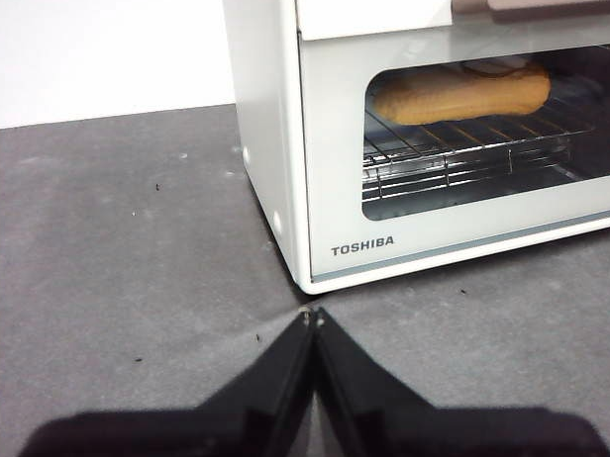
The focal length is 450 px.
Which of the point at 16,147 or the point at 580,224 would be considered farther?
the point at 16,147

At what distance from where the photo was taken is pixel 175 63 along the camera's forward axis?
0.664 metres

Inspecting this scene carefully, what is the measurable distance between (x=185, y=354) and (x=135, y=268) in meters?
0.108

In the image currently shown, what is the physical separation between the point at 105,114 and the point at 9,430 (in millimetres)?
544

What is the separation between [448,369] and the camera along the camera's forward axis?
253 mm

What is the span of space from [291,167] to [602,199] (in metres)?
0.224

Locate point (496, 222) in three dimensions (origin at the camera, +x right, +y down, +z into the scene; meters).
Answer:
(0.125, -0.004, 0.291)

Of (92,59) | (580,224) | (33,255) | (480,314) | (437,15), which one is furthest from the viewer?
(92,59)

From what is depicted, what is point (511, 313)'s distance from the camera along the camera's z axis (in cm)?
28.8

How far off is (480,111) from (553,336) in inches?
6.61

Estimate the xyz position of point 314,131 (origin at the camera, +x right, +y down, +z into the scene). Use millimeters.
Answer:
(5, -48, 223)

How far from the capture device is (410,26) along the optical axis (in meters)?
0.207

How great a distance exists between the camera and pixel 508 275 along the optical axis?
12.63 inches

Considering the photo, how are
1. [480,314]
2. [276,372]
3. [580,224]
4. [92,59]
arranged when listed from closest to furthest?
[276,372] < [480,314] < [580,224] < [92,59]

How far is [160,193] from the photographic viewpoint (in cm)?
45.8

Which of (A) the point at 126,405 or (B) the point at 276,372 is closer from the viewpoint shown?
(B) the point at 276,372

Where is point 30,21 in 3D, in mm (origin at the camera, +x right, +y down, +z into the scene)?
(-360, -272, 598)

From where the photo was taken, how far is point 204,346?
27.8 cm

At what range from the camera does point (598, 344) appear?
262 millimetres

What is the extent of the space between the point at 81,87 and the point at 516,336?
646 millimetres

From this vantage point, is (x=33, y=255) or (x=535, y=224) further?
(x=33, y=255)

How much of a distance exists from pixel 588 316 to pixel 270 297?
0.206 metres

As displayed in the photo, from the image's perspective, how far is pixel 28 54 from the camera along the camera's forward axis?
618 mm
